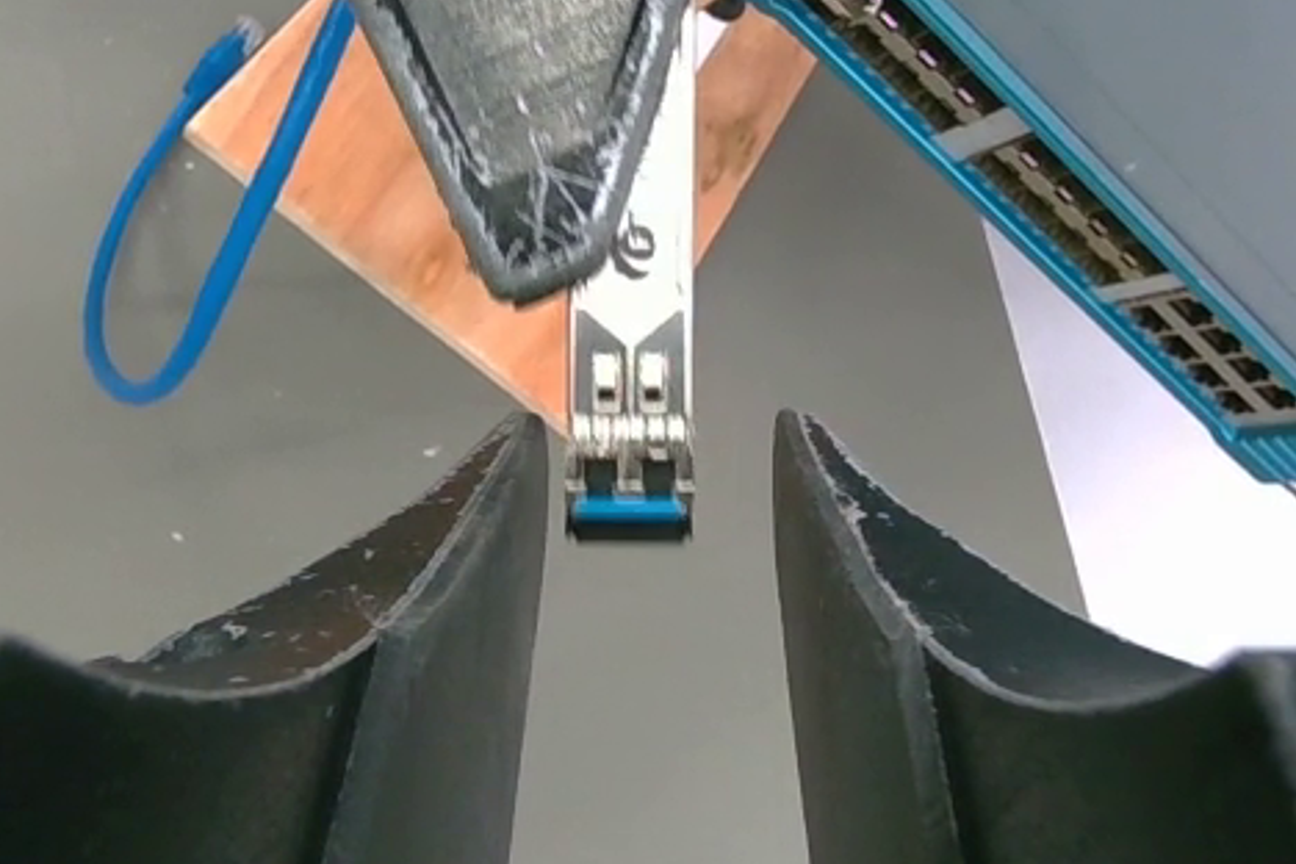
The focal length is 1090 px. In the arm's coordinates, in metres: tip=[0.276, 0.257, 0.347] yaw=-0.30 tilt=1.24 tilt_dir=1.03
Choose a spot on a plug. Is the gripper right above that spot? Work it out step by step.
Plug: at (632, 364)
Where the gripper would land: (163, 548)
Gap right in the image ≈ -0.022 m, after correcting for the viewing angle (in raw pixels, the point is right of the landing spot)
Gap up in the image ≈ 0.001 m
Image right, in the arm's axes = (cos(yaw), sin(yaw)) = (cos(-0.30), sin(-0.30)) = (0.955, -0.296)
Image up, in the arm's axes = (-sin(yaw), cos(yaw)) = (0.296, 0.955)
Move = gap right × image right + gap up × image up = -0.022 × (0.955, -0.296) + 0.001 × (0.296, 0.955) = (-0.021, 0.007) m
New position = tip + move = (0.276, 0.257) + (-0.021, 0.007) = (0.255, 0.264) m
Distance to move = √((-0.021)² + 0.007²) = 0.022 m
Lined up (within 0.02 m)? 0.022 ≥ 0.02, so no
